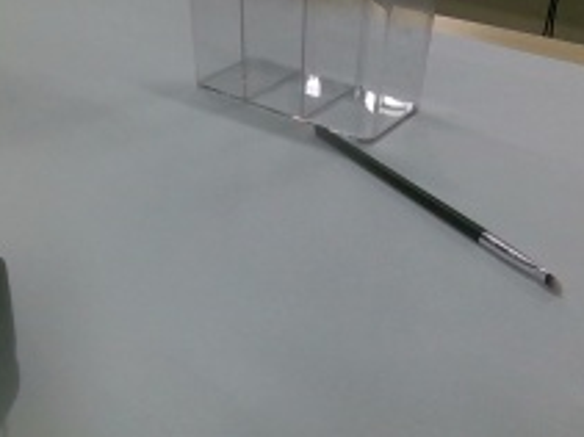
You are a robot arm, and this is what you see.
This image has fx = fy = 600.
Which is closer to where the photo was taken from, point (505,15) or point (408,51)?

point (408,51)

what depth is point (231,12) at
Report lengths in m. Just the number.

0.327

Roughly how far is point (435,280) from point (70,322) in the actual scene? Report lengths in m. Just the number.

0.136

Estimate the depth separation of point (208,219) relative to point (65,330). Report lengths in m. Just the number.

0.055

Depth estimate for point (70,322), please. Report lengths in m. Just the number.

0.209

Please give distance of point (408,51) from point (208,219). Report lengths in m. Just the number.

0.134

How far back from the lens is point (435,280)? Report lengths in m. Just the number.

0.232

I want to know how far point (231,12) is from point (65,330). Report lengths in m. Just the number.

0.199

